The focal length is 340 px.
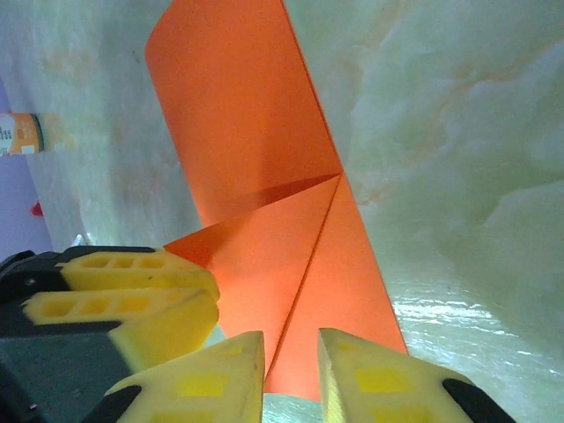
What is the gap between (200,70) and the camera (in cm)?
16.6

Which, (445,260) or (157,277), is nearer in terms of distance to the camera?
(445,260)

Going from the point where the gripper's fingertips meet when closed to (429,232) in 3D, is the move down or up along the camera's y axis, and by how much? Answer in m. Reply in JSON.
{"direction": "up", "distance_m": 0.030}

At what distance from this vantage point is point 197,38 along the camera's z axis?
16.2 centimetres

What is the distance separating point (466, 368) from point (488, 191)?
55 millimetres

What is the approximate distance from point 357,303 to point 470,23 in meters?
0.094

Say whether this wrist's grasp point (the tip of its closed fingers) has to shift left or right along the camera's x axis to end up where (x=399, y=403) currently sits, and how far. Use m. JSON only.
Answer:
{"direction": "right", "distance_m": 0.018}

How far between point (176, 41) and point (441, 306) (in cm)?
17.0

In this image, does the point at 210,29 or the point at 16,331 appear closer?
the point at 16,331

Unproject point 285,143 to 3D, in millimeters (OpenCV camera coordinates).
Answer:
(1, -27, 136)

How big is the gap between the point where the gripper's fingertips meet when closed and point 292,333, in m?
0.069

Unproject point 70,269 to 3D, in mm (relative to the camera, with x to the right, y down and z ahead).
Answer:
(-88, 24, 140)

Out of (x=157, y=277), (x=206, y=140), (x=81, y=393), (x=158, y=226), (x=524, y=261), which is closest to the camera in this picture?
(x=524, y=261)

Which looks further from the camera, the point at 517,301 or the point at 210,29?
the point at 210,29

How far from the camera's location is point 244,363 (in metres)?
0.072

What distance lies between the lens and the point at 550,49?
74mm

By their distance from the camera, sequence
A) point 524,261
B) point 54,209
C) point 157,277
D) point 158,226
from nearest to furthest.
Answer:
point 524,261 < point 157,277 < point 158,226 < point 54,209

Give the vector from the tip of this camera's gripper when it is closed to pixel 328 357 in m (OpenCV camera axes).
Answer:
(0.008, -0.005, -0.018)

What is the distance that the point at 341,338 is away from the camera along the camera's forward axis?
83mm

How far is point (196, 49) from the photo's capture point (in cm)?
16.4

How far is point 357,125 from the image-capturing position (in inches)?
4.40

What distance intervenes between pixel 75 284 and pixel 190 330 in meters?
0.055

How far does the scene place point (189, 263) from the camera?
0.154 m

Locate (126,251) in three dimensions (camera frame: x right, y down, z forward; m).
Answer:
(-0.074, 0.018, 0.160)

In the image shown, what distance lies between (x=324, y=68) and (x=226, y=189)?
8.0 centimetres

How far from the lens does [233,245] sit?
16.2 cm

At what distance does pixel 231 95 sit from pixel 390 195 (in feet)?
0.283
